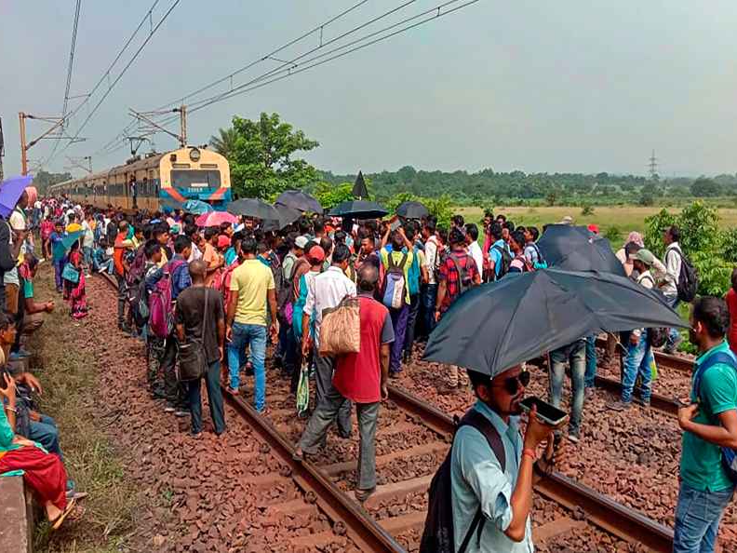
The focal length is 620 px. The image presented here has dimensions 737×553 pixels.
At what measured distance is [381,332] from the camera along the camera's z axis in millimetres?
5152

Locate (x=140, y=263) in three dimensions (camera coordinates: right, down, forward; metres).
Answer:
(-3.15, -0.19, 8.65)

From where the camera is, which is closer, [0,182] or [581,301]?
[581,301]

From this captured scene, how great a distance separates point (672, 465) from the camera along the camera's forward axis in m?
5.80

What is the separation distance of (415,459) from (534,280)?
12.2 ft

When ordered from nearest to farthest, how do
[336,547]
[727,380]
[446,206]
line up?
[727,380], [336,547], [446,206]

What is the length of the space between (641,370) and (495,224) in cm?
369

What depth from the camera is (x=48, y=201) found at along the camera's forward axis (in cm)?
3579

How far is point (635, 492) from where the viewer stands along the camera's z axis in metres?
5.26

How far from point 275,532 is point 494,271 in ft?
18.8

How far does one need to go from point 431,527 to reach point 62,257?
1221cm

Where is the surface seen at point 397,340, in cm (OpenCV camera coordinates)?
(40, 87, 852)

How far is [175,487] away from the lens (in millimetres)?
5398

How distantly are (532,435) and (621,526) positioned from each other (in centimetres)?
302

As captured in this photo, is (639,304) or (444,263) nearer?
(639,304)

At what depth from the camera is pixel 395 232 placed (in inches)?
324

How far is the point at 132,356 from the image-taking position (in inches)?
372

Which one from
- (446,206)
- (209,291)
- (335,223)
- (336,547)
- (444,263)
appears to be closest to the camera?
(336,547)

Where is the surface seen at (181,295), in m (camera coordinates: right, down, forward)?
(-1.83, 0.19, 6.14)

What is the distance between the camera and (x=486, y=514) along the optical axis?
2233 mm

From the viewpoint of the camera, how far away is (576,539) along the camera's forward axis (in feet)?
15.2

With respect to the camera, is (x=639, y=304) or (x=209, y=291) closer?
(x=639, y=304)

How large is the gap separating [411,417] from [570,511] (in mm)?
2278
